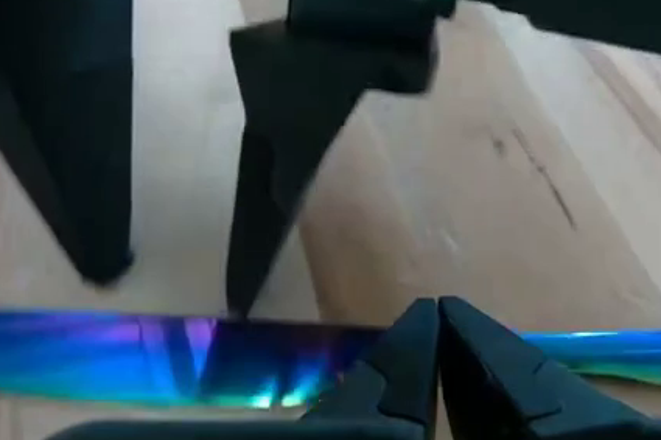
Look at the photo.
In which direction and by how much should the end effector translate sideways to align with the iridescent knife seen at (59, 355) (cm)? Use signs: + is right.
-8.7
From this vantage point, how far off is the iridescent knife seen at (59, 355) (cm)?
11.3
